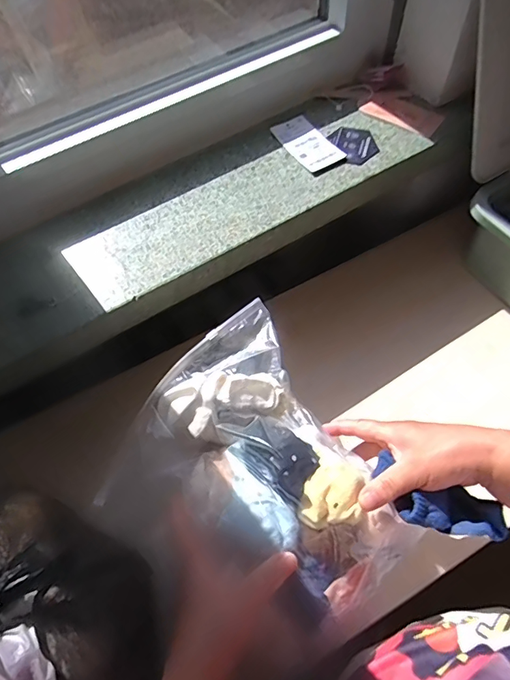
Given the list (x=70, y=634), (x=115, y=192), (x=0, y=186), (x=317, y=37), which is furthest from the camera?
(x=317, y=37)

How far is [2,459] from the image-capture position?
56.8 centimetres

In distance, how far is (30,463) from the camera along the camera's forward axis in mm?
576

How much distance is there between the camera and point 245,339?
496 mm

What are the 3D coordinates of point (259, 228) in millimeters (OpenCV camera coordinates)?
(6, -126, 506)

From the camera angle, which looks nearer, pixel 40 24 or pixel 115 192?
pixel 115 192

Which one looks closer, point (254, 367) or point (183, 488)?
point (183, 488)

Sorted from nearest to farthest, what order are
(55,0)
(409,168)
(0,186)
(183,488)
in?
(183,488) < (0,186) < (409,168) < (55,0)

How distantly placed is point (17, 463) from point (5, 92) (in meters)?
0.612

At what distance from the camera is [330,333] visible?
31.94 inches

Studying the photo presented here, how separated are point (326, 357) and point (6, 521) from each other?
588 mm

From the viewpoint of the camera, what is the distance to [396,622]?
55.9 centimetres

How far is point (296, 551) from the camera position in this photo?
37.9cm

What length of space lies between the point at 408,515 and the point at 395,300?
0.439 metres

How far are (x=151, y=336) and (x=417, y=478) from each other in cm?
48.2

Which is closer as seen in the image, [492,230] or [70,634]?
[70,634]

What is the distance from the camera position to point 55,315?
1.520ft

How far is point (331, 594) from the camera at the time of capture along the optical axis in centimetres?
37.6

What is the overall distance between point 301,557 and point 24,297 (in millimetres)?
375

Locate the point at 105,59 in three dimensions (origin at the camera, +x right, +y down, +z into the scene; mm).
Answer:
(-281, -526, 842)

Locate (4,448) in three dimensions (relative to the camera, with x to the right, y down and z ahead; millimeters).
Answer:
(-324, 140, 580)

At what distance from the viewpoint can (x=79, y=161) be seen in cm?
56.7

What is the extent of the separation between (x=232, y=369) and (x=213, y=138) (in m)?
0.407
